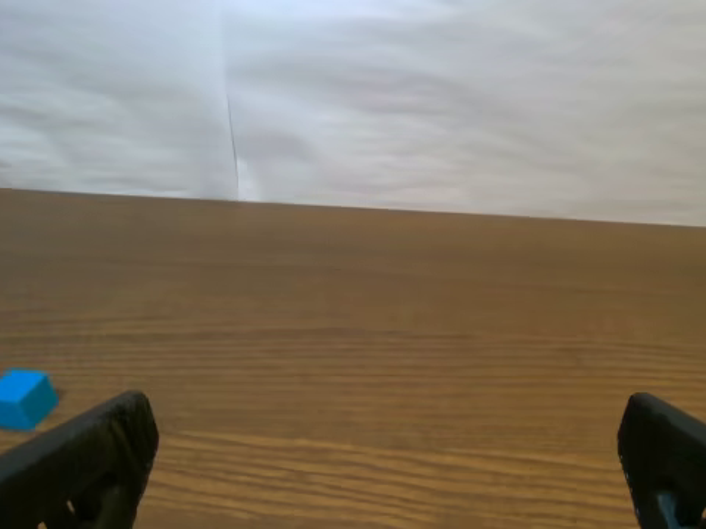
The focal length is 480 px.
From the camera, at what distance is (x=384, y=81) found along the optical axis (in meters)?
0.57

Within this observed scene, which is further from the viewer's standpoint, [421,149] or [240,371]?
[421,149]

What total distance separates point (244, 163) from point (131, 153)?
0.500 ft

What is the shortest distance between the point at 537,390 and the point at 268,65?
1.528 ft

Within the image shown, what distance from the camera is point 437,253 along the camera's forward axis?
543mm

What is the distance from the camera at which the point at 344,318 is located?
438mm

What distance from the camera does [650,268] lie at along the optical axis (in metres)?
0.51

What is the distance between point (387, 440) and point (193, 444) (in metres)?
0.13

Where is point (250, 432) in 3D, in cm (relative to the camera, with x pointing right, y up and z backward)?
(-6.8, -11.2, -32.5)

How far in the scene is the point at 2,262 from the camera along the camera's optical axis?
526 millimetres

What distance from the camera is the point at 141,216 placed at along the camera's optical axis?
62.7 centimetres

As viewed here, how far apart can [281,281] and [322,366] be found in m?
0.14

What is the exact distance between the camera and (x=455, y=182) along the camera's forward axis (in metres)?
0.62

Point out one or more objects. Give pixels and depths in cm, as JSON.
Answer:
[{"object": "blue cube", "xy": [19, 397], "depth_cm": 32.2}, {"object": "pale wall", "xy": [508, 102], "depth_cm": 56.1}]

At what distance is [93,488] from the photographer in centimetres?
8.8

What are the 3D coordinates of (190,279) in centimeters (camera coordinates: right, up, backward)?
(-16.2, -1.6, -49.5)

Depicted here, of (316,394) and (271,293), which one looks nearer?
(316,394)

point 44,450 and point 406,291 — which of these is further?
point 406,291
